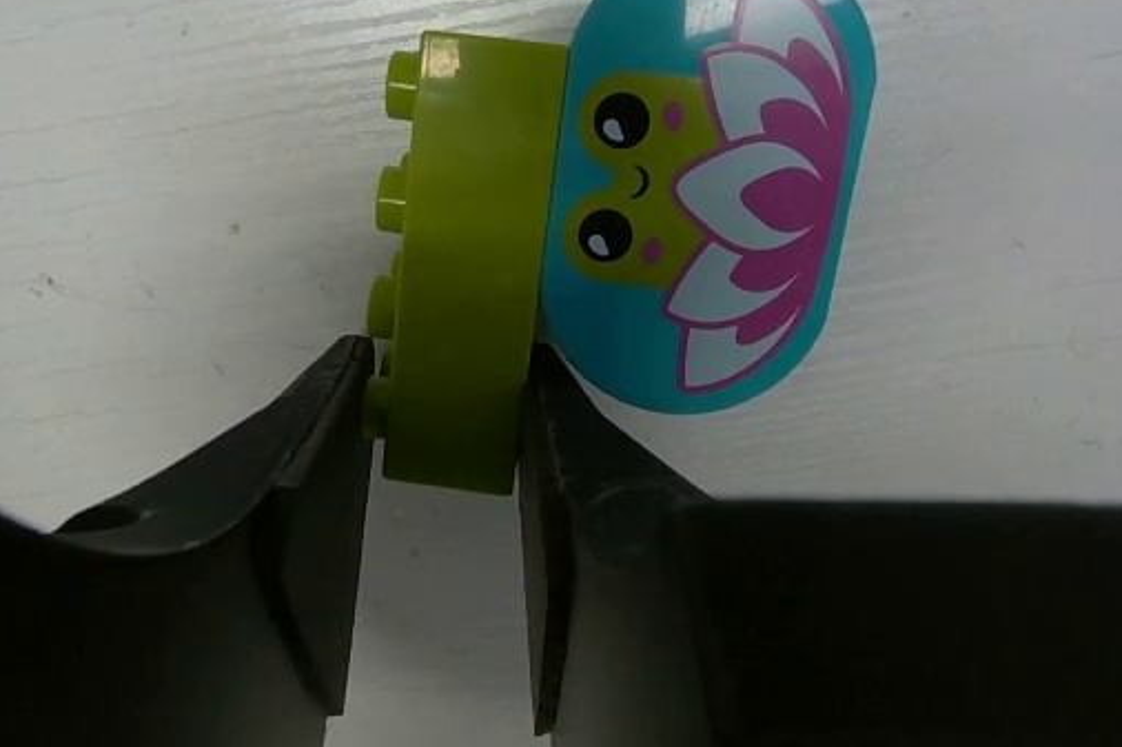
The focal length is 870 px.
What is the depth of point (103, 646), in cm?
4.9
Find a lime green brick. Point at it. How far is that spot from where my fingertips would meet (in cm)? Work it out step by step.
Where the fingertips would meet: at (446, 361), depth ≈ 14.9 cm
Lime green brick: at (466, 280), depth ≈ 11.8 cm
Ahead = object depth - fingertip depth = 11.8 - 14.9 = -3.1 cm
Right of the fingertips ≈ 0.4 cm
Down from the fingertips ≈ -1.4 cm
Distance = √(ahead² + right² + down²) = √((-3.1)² + 0.4² + (-1.4)²) = 3.4 cm
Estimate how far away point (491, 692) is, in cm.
17.0
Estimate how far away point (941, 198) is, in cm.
14.0
